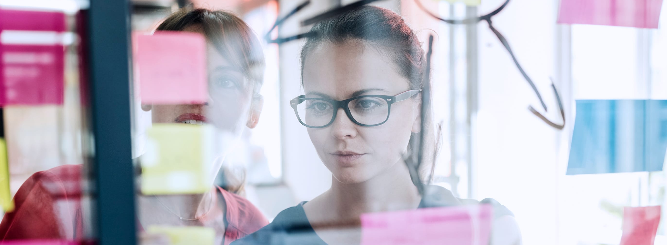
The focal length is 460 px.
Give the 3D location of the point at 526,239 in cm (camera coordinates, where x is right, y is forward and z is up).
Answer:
(38, 87, -23)

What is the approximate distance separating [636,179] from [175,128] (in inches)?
34.4

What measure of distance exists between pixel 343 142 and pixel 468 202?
0.87 feet

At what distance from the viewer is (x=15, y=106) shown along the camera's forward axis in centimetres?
64

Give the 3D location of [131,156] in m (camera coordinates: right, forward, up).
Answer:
(-0.24, 0.58, -0.04)

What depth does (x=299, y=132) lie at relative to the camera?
31.0 inches

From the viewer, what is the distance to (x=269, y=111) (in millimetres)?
779

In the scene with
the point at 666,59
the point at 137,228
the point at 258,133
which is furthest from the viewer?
the point at 666,59

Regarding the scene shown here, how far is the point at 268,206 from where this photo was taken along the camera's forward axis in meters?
0.79

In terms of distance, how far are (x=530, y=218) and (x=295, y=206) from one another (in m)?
0.46

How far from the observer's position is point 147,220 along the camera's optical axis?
670 millimetres

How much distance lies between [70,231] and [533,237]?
2.58ft

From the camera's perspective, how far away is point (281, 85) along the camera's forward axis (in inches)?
30.7

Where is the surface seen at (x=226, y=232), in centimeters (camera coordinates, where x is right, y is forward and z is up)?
(-17, 75, -17)

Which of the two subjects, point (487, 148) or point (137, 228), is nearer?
point (137, 228)

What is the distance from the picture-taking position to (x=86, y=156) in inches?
24.4

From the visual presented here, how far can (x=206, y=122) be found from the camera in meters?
0.71

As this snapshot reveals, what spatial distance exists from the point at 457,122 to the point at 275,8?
0.38 m

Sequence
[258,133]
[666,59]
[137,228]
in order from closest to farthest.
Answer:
[137,228] < [258,133] < [666,59]

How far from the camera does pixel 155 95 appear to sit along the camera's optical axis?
0.65m

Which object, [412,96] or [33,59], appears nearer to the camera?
[33,59]

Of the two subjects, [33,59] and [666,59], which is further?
[666,59]

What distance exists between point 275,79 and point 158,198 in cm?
25
